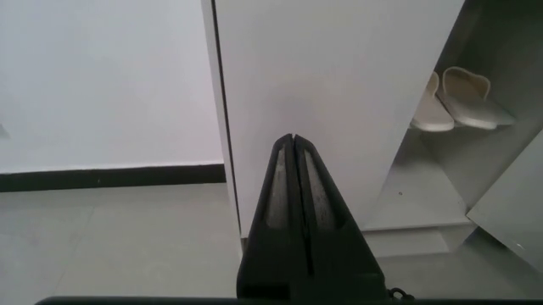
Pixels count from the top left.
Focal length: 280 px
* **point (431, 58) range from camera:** 31cm
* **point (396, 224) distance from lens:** 58cm
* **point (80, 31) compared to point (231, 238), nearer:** point (80, 31)
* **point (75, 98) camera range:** 62cm
